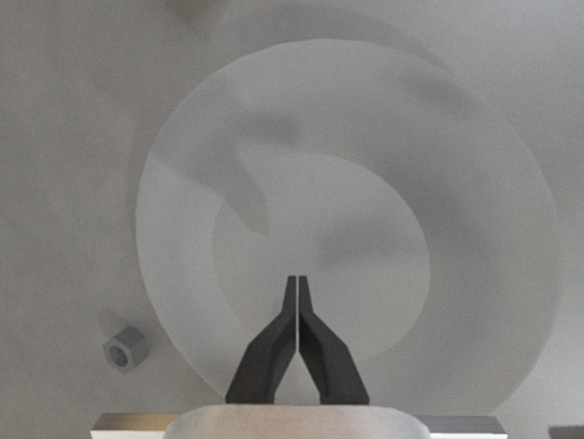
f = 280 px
Input: Please tell me the depth of the nut at pixel x=131, y=347 as seen from the camera.
Output: 237 mm
Input: Depth-wise, the plate at pixel x=357, y=215 or the surface at x=92, y=410: which comes first?
Output: the plate at pixel x=357, y=215
Input: Measure the straight-line distance from the plate at pixel x=357, y=215 to the surface at x=432, y=161.
Output: 47 mm
Input: With the surface at x=443, y=157 as zero, what's the depth of the surface at x=380, y=253?
Output: 29 mm
Input: How much distance separates the camera from the surface at x=432, y=161?
Output: 136 mm
Input: Measure the surface at x=92, y=410 to the nut at pixel x=131, y=347, straight line.
Output: 151 mm
Input: How far into the scene is the surface at x=376, y=140, counting from the camera?
Output: 144 mm
Input: How far is the surface at x=363, y=28 from me, looking through this camera?
Output: 142 mm
